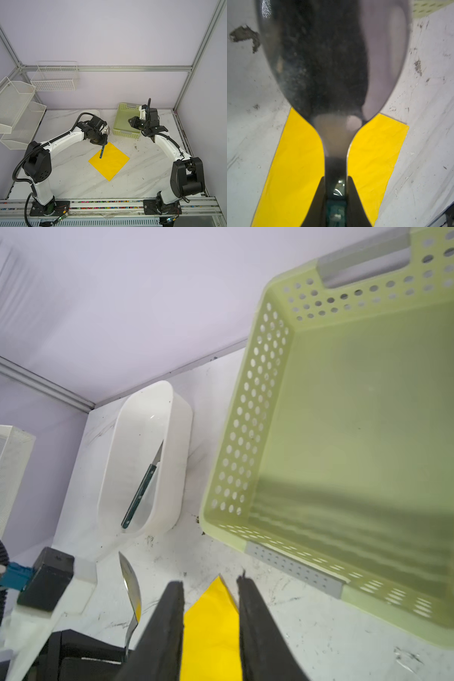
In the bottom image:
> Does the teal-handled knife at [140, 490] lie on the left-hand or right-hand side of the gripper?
Left, that's it.
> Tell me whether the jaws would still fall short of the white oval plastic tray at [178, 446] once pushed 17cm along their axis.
Yes
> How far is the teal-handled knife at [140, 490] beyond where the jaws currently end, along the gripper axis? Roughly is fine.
31cm ahead.
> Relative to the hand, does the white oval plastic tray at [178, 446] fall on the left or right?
Left!
